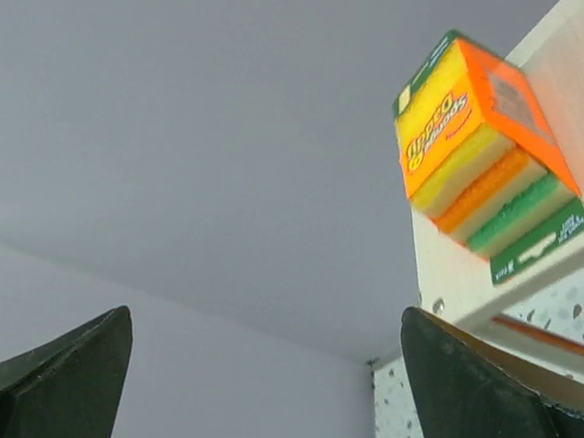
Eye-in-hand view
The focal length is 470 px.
camera range to the sponge pack at (x=487, y=173) ... 28 centimeters
breadth of the sponge pack at (x=487, y=173) ... 11 centimeters
